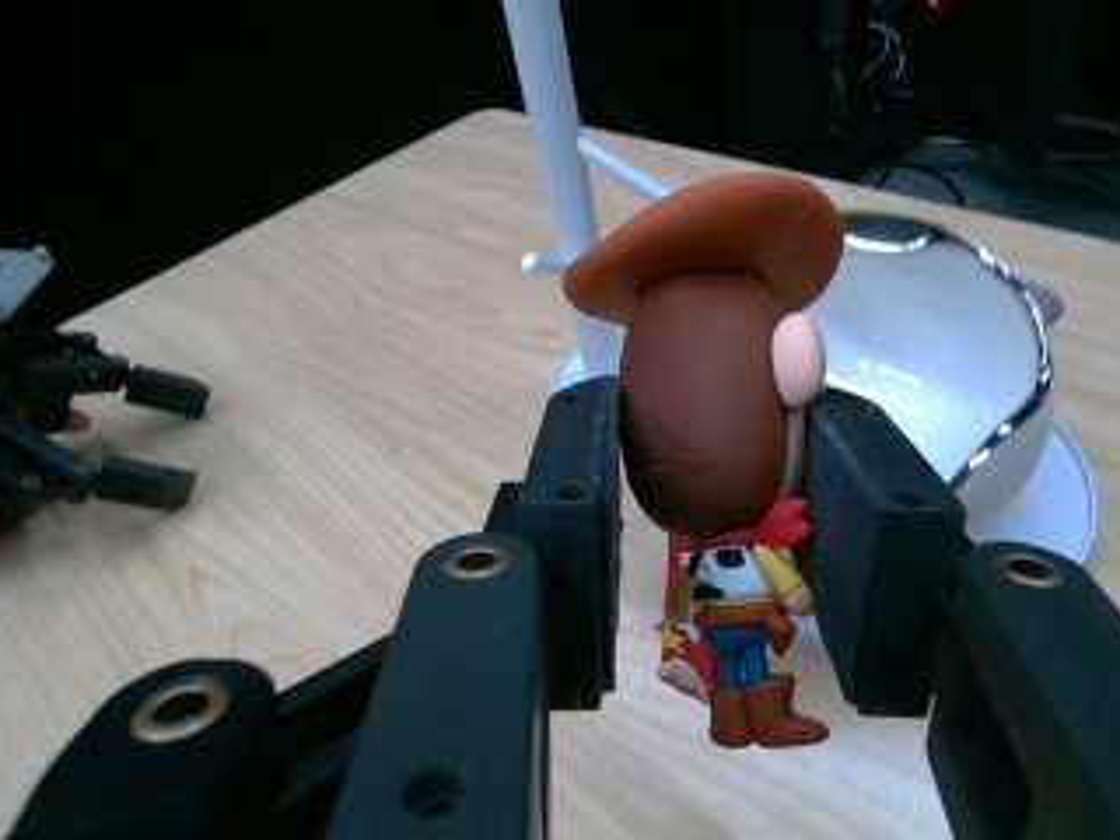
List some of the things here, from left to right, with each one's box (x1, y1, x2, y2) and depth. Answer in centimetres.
white metal stand: [504, 0, 668, 378]; 30.6 cm
white bowl: [808, 214, 1057, 525]; 30.6 cm
white plate: [970, 424, 1099, 564]; 29.6 cm

